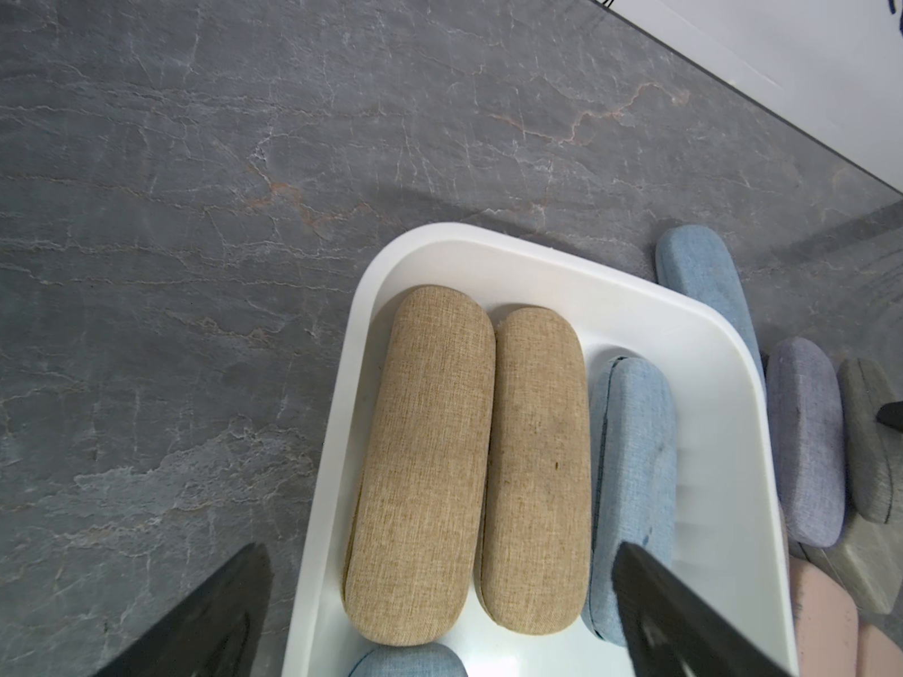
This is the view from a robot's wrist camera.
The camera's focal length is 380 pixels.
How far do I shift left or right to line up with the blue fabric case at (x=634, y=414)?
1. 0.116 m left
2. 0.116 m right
2

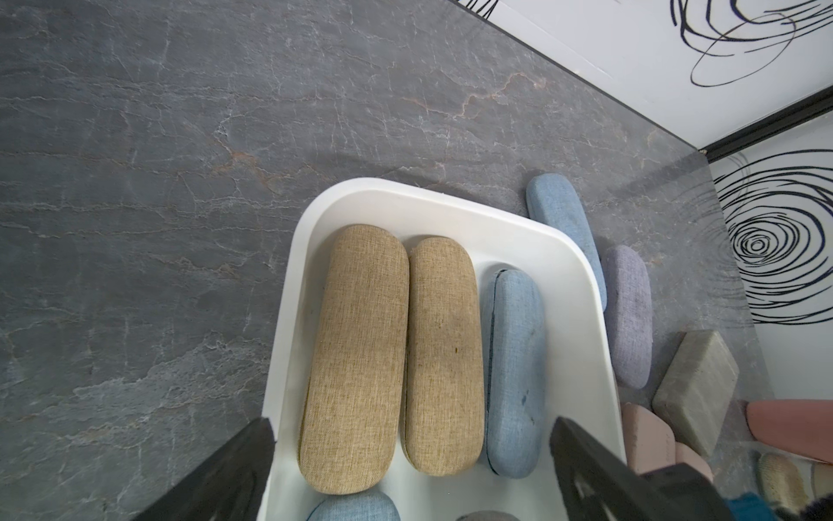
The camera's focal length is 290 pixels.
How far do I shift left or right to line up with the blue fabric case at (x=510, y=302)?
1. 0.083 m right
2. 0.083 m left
1

